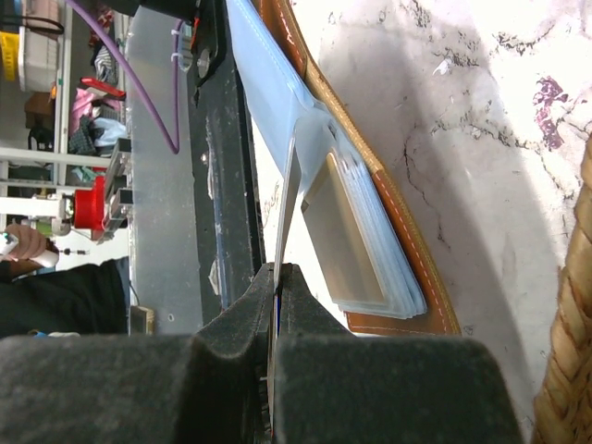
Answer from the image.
### In this picture, how far from the camera is point (x=226, y=50)? Give it in inches. Just the number.
14.1

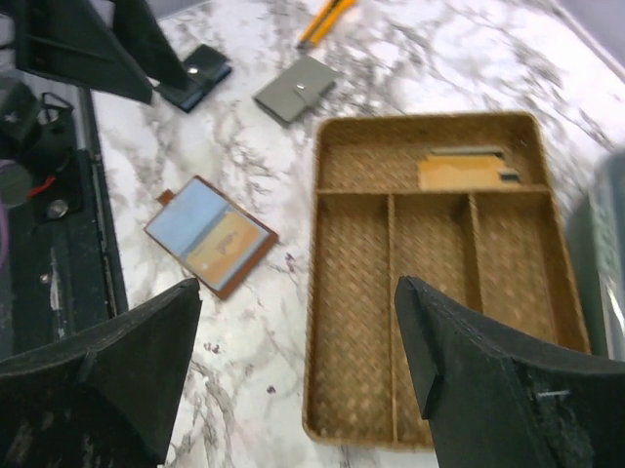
### In this picture, how far from the camera is point (x=151, y=334)? Give it in inches. Just the number.
4.2

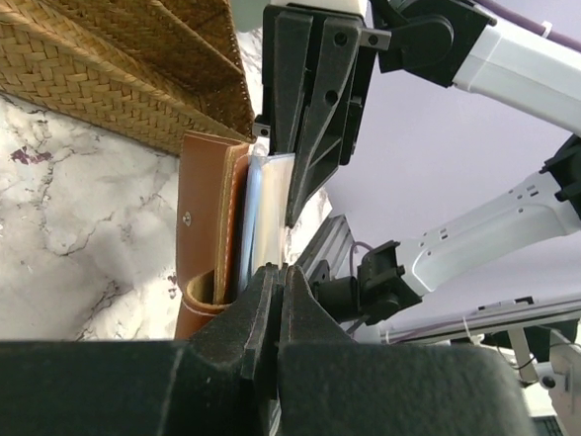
### In this picture, how far from the camera is point (x=70, y=283)? Give it in inches. Just the number.
9.1

